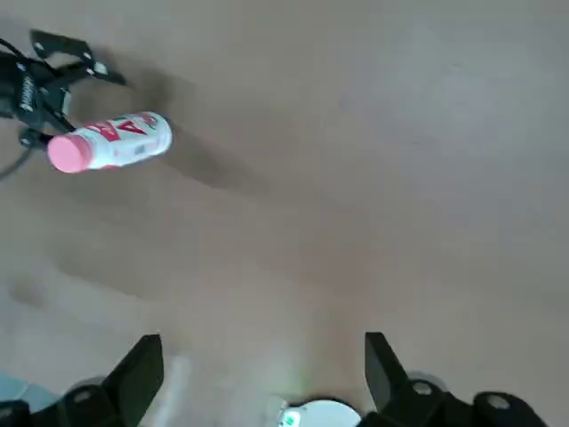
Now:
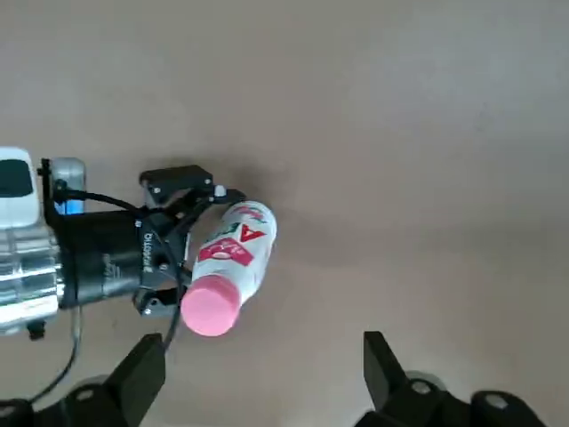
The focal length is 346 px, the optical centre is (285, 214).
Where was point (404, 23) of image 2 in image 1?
[297, 14]
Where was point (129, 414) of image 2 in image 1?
on the gripper
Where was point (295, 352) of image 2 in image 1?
[166, 242]
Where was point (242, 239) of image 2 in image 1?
[119, 127]
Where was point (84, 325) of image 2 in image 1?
[12, 172]
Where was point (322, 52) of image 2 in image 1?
[233, 15]
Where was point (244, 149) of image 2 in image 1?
[161, 72]
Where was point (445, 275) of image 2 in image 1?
[287, 216]
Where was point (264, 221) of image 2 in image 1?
[154, 128]
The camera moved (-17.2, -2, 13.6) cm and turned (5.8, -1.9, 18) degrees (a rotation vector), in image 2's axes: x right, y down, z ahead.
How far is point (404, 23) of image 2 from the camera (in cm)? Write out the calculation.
Match in image 1: (297, 14)
Lens distortion: small
With the camera's turn undone = (297, 14) rotated by (-5.8, 1.9, -18) degrees = (253, 62)
Shift in x = 253 - 404 = -151 px
Pixels from centre = 253 - 285 = -32 px
Depth = (focal length * move right - pixels from centre * move ahead) / shift = (346 * (-17.2) - (-32) * 13.6) / (-151) = (-5951.2 - (-435.2)) / (-151) = -5516 / (-151) = 36.5 cm
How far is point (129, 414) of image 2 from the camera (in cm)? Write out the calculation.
Match in image 1: it moves with the camera, so can't triangulate
Depth by eye: about 10.9 cm
